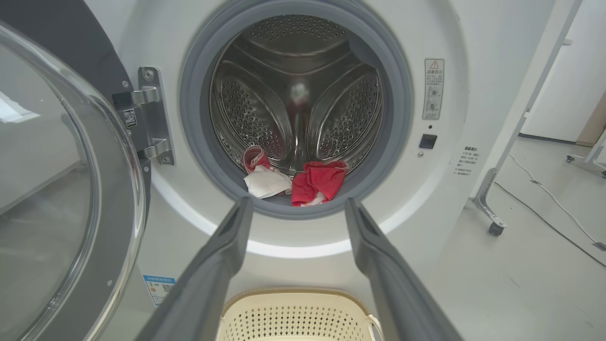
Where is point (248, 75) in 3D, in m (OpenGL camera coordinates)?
(-0.142, 0.290, -0.598)

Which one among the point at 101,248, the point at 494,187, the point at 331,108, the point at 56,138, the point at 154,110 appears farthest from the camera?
the point at 494,187

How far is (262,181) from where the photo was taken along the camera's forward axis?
1.303 feet

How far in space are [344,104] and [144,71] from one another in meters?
0.460

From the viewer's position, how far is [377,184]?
362 millimetres

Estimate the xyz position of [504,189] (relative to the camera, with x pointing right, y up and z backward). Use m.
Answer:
(1.185, -0.021, -1.301)

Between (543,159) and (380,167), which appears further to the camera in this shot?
(543,159)

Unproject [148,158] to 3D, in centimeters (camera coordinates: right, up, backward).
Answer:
(-20.7, 3.6, -30.3)

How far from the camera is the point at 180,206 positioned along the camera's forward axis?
0.372 m

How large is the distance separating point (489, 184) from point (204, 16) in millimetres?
1182

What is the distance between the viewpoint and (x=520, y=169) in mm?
1623

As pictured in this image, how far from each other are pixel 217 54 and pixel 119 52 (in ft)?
0.374

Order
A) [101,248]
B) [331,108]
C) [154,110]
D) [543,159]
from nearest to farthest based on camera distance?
[101,248]
[154,110]
[331,108]
[543,159]

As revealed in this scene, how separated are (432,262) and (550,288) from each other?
0.645 meters

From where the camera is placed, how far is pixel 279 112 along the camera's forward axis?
617 millimetres

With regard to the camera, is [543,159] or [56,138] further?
[543,159]

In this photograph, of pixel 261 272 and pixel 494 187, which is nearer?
pixel 261 272

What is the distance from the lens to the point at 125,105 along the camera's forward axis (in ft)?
0.826

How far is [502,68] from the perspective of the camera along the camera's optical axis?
0.267m

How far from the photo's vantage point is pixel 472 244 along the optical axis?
2.791 ft

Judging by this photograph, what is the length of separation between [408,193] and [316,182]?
0.154 meters

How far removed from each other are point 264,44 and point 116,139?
479 millimetres

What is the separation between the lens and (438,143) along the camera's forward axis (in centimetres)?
33.0
